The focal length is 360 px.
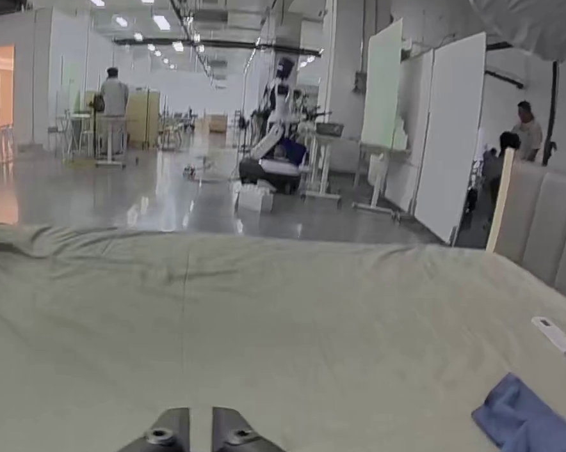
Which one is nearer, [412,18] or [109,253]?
[109,253]

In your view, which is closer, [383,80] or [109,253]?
[109,253]

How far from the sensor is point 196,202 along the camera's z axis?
349.7 centimetres

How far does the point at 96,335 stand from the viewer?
49.5cm

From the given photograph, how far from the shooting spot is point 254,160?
13.730 ft

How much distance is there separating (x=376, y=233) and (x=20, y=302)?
2992mm

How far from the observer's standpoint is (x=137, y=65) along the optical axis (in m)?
6.168

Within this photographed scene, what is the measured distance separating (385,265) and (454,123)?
257.5 centimetres

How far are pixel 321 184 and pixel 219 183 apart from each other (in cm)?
127.6

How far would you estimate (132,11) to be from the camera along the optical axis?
6.086 m

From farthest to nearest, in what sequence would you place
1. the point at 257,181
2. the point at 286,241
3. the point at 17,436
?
the point at 257,181
the point at 286,241
the point at 17,436

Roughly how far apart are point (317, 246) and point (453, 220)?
7.666ft

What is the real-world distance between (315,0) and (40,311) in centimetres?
749.4

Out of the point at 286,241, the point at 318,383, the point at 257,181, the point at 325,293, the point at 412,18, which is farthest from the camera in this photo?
the point at 412,18

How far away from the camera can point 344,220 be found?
3.465 m

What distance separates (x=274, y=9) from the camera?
6.619 meters

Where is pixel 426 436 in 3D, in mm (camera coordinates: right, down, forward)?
(199, 262, 403)

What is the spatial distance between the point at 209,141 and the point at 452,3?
5423mm

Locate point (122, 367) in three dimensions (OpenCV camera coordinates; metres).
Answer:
(-0.214, 0.195, 0.439)

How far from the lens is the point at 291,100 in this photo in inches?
158.88

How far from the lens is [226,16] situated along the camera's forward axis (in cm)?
659.2

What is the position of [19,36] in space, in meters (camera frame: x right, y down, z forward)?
(-4.698, -3.793, 5.043)
